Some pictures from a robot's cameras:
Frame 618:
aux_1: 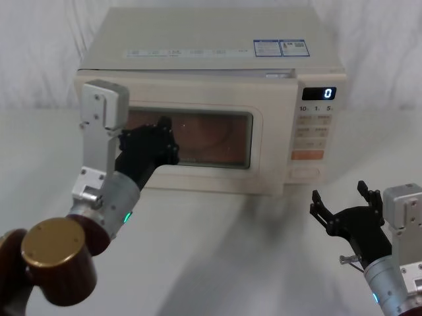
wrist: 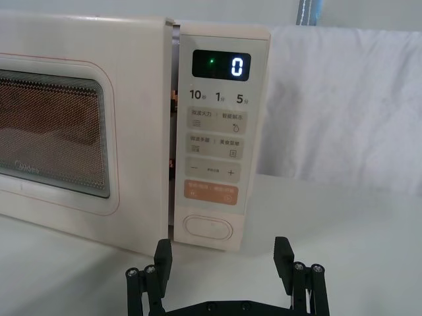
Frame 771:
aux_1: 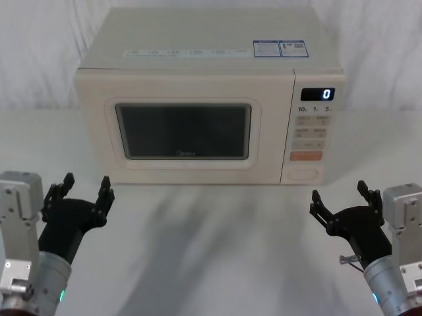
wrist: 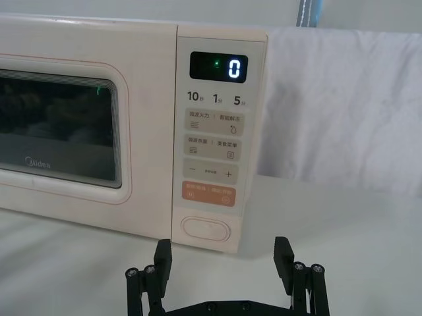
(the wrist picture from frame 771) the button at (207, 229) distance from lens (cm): 29.5
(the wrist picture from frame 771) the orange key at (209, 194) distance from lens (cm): 27.8
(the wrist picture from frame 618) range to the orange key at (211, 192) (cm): 27.7
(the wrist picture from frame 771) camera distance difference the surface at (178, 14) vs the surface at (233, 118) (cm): 50.2
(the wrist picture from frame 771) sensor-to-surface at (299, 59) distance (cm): 54.5
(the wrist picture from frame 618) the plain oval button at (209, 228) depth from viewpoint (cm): 29.5
